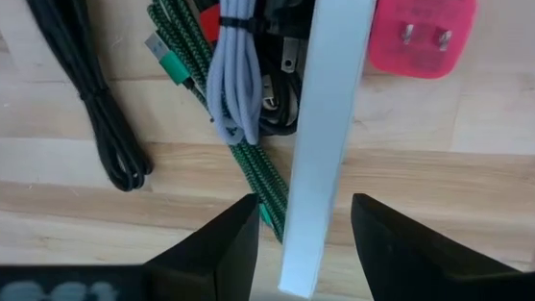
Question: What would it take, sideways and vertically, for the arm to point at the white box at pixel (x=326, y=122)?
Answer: 0.4 centimetres right / 3.2 centimetres up.

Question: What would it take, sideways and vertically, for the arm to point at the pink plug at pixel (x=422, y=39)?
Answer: 4.3 centimetres right / 5.6 centimetres up.

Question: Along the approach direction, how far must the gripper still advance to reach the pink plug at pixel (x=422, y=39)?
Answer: Approximately 2.7 centimetres.

